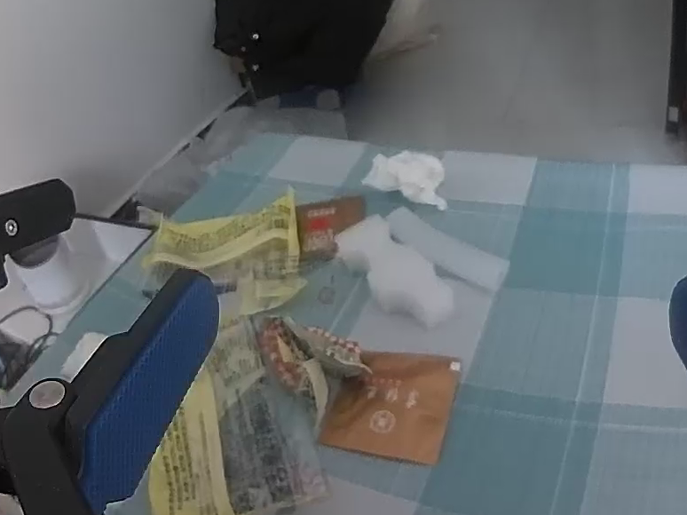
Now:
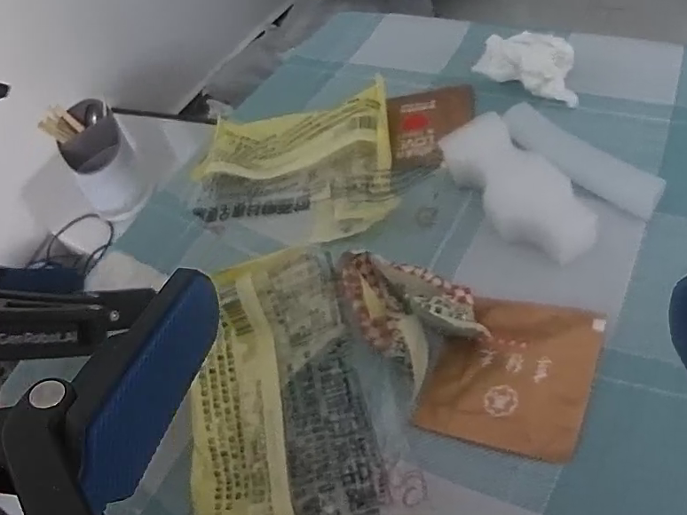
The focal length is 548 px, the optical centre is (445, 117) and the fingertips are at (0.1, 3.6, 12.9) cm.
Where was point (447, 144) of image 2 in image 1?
[341, 239]
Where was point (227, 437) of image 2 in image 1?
[177, 455]
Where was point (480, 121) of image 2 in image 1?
[367, 222]
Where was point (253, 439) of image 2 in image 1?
[198, 455]
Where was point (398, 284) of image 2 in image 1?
[305, 340]
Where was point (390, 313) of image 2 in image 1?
[298, 362]
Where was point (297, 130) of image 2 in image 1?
[226, 230]
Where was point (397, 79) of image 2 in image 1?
[305, 190]
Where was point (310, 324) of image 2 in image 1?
[239, 370]
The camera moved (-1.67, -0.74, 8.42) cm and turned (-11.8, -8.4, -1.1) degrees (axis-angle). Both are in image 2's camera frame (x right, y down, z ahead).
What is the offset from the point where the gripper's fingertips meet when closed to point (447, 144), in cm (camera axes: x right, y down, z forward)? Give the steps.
Same point in image 1: (341, 239)
Lens distortion: too large to triangulate
Depth: about 26.9 cm
Right of the camera = (x - centre x) * depth / focal length = (447 - 445) * 26.9 / 548 = 0.1 cm
Down from the camera = (y - centre y) * depth / focal length = (144 - 117) * 26.9 / 548 = 1.3 cm
Offset = (right, down, depth) - fingertips = (0.1, 1.3, 26.9) - (0.1, 3.6, 12.9) = (0.0, -2.3, 14.0) cm
Would the fingertips close on that exact spot? no
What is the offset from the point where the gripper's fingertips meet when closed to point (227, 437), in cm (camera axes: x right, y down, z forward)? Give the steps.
Same point in image 1: (177, 455)
Lens distortion: too large to triangulate
Depth: about 18.2 cm
Right of the camera: about -8.9 cm
Down from the camera: about 13.0 cm
Offset = (right, down, depth) - fingertips = (-8.9, 13.0, 18.2) - (0.1, 3.6, 12.9) = (-9.0, 9.4, 5.3) cm
Would the fingertips close on that exact spot? no
